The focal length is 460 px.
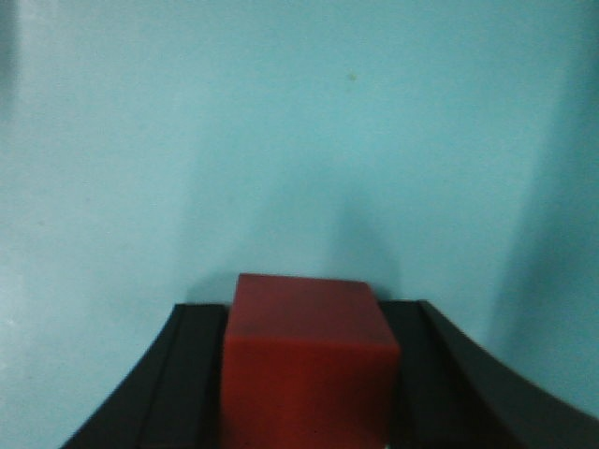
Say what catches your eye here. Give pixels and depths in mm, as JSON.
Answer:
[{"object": "red cube", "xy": [303, 360], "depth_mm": 91}]

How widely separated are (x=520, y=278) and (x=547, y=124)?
0.146ft

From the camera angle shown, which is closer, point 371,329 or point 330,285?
point 371,329

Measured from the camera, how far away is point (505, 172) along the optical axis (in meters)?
0.132

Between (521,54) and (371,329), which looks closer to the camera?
(371,329)

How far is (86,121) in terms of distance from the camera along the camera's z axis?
0.122 m

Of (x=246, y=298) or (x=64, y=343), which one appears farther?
(x=64, y=343)

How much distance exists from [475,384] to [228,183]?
7.7 cm

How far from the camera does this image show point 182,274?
0.427 ft

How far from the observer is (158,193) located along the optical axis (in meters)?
0.126

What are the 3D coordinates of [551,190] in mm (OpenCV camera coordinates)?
(71, -5, 131)

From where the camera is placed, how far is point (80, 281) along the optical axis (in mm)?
129

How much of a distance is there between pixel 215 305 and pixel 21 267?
5.6 cm

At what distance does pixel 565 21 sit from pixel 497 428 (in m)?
0.111

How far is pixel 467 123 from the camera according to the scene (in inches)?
5.09

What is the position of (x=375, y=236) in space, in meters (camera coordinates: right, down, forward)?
(0.022, 0.008, 0.132)

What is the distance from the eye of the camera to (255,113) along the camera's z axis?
12.4cm

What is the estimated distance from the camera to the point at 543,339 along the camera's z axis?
0.427 feet
